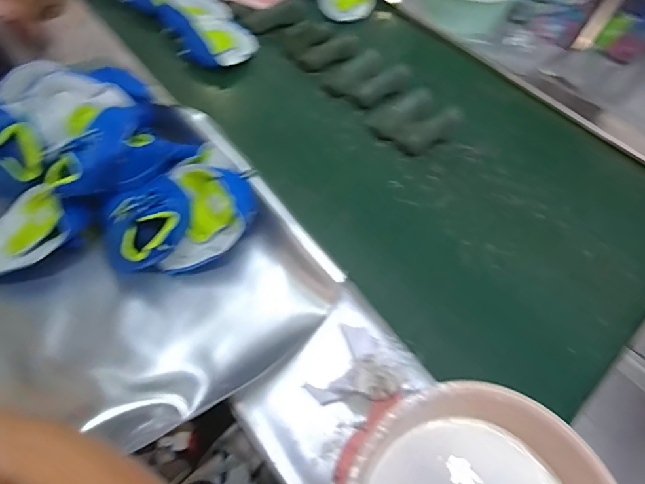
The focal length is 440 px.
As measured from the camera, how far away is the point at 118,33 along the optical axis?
115.2cm

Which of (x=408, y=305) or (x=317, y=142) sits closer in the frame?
(x=408, y=305)

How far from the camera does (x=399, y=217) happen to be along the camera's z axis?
869mm

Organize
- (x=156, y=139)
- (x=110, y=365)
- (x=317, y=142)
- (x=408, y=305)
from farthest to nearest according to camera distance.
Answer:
(x=317, y=142), (x=408, y=305), (x=156, y=139), (x=110, y=365)

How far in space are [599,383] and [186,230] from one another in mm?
704

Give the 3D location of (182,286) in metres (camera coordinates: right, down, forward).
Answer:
(-0.219, 0.067, 0.709)

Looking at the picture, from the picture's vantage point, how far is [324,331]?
0.69 m

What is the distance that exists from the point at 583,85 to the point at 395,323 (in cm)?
90.4

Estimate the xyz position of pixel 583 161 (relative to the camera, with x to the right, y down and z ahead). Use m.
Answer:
(0.645, -0.200, 1.040)

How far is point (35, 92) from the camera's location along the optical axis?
0.74 m

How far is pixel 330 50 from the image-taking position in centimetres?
111.3

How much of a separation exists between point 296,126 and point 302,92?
126mm

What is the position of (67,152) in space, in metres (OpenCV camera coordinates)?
(-0.380, -0.135, 0.664)

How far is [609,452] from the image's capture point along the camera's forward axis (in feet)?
2.17

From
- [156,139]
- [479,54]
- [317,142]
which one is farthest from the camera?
[479,54]

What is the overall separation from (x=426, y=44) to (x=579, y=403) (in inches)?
44.88

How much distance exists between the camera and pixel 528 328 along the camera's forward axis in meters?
0.75

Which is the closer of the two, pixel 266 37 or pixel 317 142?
pixel 317 142

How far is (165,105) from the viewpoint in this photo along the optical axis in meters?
0.86

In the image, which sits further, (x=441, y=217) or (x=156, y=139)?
(x=441, y=217)

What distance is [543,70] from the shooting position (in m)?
1.19

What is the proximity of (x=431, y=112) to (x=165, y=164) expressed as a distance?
57.9 centimetres

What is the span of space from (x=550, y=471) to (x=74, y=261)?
727 millimetres
